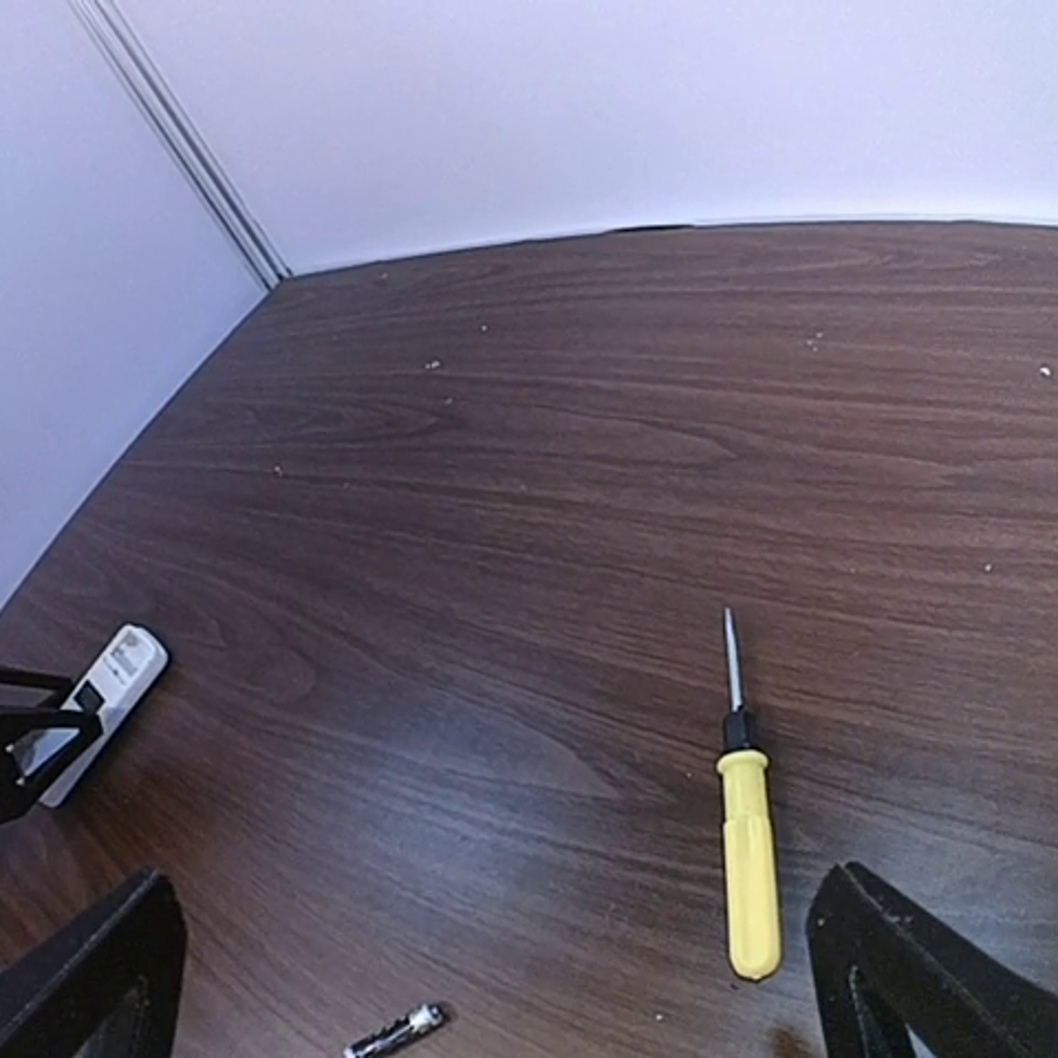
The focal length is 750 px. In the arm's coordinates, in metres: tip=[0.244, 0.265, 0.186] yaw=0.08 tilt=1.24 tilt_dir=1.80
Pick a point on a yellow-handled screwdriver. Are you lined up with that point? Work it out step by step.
Yellow-handled screwdriver: at (752, 902)
Going straight down, the gripper lands at: (719, 1028)
Offset right in the picture: about 0.019 m
Offset up in the picture: about 0.039 m
Picture right, in the arm's axes = (cos(yaw), sin(yaw)) = (cos(0.08), sin(0.08)) = (0.997, 0.080)
Picture up, in the arm's axes = (-sin(yaw), cos(yaw)) = (-0.080, 0.997)
Move = offset right * picture right + offset up * picture up = 0.019 * (0.997, 0.080) + 0.039 * (-0.080, 0.997) = (0.016, 0.040) m
Goal = tip + move = (0.244, 0.265) + (0.016, 0.040) = (0.260, 0.305) m
Distance to move = sqrt(0.016^2 + 0.040^2) = 0.043 m
Lined up (within 0.02 m)? 0.043 >= 0.02, so no
